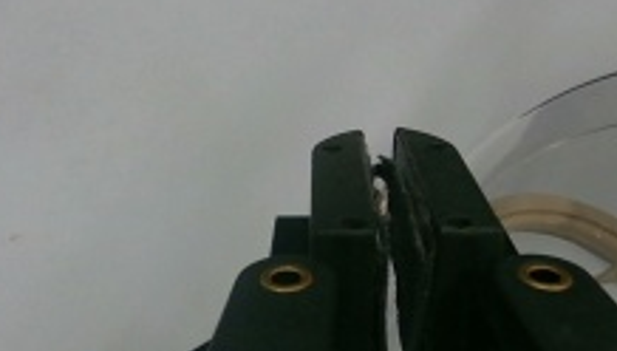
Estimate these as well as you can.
Operator: The surface at (x=202, y=312) — depth?
Robot: 238 millimeters
Operator: I'd like the distance from the camera to the surface at (x=52, y=52).
Robot: 309 millimeters
Operator: Taking 100 millimeters as the threshold, is the surface at (x=52, y=256) beyond it from the camera?
Robot: yep
Operator: The surface at (x=123, y=86) or the surface at (x=329, y=12), farther from camera?
Robot: the surface at (x=329, y=12)
Operator: Can you see whether the surface at (x=275, y=15) or the surface at (x=335, y=307) is farther from the camera?
Robot: the surface at (x=275, y=15)
Operator: If you stretched a string from the surface at (x=52, y=256) straight to the surface at (x=123, y=86), how long would it be?
Robot: 95 millimeters
